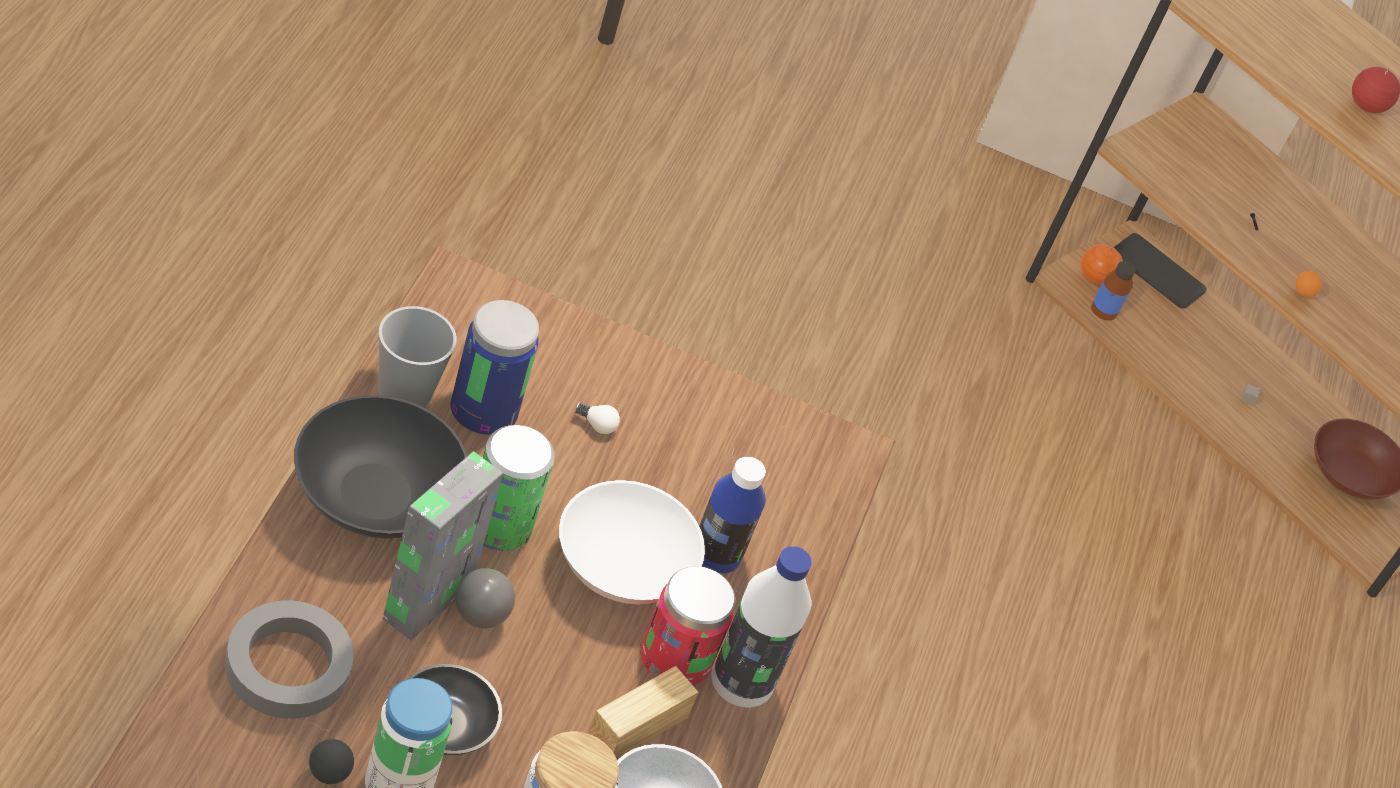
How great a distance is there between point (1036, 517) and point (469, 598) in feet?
5.164

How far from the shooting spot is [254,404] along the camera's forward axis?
348.0 cm

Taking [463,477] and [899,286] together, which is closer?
[463,477]

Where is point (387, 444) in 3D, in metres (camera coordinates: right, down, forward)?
(-0.311, 0.050, 2.435)

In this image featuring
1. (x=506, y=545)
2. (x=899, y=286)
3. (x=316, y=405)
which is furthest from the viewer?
(x=899, y=286)

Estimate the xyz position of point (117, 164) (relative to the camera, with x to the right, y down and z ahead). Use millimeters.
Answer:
(-885, -349, 3720)

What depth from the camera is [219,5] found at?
400.4 cm

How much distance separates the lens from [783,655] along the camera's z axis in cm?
228.8

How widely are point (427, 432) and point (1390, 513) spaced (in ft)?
6.479

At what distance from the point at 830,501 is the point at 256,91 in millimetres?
1702

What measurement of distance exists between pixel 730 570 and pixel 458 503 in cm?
35.8

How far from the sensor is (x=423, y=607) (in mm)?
2272

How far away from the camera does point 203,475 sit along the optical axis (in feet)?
11.080

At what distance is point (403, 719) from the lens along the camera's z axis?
2087 mm

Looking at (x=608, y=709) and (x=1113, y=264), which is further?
(x=1113, y=264)

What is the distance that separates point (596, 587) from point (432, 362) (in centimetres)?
28.2

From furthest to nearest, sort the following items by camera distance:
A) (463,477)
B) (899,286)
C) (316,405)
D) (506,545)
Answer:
(899,286) > (316,405) > (506,545) > (463,477)

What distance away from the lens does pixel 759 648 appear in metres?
2.272

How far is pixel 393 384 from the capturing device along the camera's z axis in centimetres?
244.8

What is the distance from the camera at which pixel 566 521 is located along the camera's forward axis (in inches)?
94.29

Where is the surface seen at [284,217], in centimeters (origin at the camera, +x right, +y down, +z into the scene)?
(-63.3, -26.9, 373.0)

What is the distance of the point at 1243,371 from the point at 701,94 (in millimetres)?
1012
